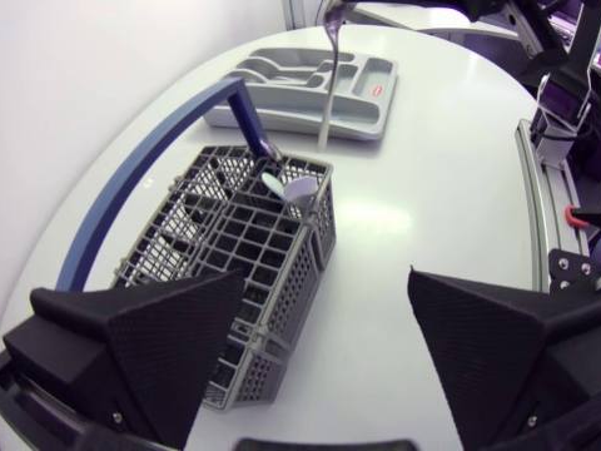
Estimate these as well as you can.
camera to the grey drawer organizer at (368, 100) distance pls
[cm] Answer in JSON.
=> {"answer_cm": 43.3}
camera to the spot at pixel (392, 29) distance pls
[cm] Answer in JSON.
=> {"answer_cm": 74.1}
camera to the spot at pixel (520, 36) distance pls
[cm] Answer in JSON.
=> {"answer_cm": 8.8}
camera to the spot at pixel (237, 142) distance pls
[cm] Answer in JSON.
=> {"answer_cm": 48.2}
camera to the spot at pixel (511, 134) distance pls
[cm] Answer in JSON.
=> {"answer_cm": 39.4}
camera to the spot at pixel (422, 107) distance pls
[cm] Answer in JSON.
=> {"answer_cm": 46.6}
